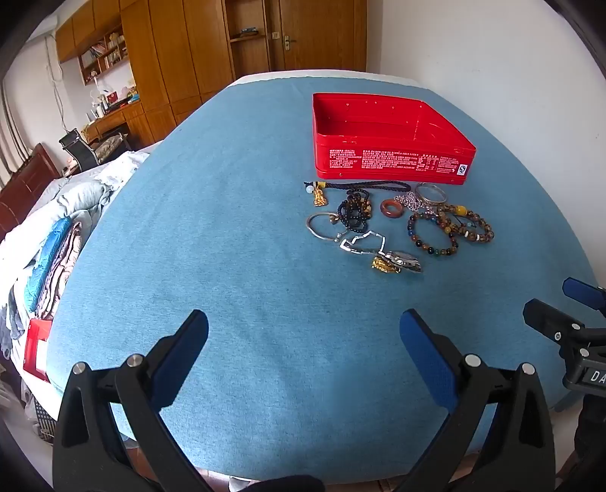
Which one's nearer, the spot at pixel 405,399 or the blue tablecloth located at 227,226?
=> The spot at pixel 405,399.
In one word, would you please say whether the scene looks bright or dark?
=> Bright
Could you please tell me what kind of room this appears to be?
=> It appears to be a bedroom, with a bed and wooden cabinets in the background.
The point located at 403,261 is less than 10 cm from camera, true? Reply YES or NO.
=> NO.
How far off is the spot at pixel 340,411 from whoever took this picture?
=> 13.6 cm.
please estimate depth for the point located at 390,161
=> 27.1 cm.
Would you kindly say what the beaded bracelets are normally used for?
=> Wearing on the wrist as jewellery
